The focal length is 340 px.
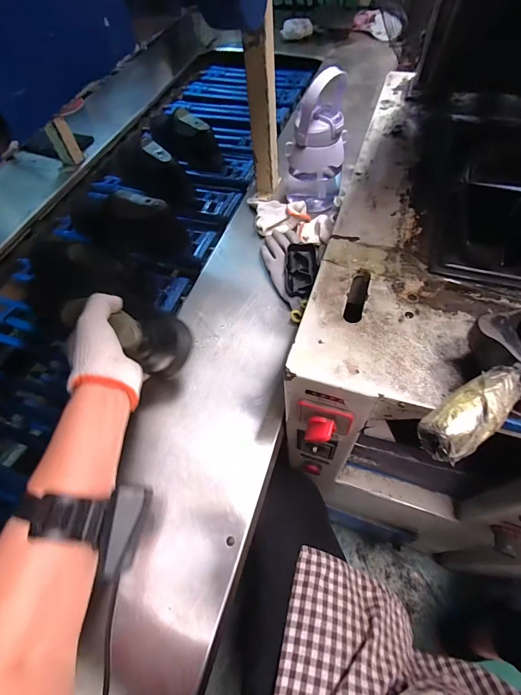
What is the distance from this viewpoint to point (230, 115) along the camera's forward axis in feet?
3.520

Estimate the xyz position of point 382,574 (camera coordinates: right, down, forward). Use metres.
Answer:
(0.341, 0.635, 0.959)

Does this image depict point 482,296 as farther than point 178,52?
No

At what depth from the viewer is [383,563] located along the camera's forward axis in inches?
38.35

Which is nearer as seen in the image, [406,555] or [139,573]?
[139,573]

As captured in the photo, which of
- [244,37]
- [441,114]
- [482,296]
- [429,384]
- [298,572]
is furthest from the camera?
[441,114]

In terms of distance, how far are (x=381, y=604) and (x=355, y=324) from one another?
1.398 feet

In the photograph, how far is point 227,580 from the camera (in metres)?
0.387

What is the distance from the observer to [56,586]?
0.261 meters

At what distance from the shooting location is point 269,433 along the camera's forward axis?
1.560ft

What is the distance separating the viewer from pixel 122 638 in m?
0.365

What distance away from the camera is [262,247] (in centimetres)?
64.7

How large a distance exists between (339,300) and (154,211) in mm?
447

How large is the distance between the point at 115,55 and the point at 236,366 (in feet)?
1.249

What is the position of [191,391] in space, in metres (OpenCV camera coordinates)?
(-0.102, 0.065, 0.507)

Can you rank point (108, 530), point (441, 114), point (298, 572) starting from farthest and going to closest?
point (441, 114), point (298, 572), point (108, 530)

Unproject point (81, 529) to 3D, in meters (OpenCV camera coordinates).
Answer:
(-0.150, 0.153, 0.287)

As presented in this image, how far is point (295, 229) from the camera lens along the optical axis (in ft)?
2.212

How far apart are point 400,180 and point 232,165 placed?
0.521m

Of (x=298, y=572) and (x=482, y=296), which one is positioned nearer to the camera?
(x=482, y=296)

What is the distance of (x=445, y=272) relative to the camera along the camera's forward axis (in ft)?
1.268

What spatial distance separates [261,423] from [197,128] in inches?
28.47

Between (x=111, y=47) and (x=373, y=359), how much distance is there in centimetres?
38.0
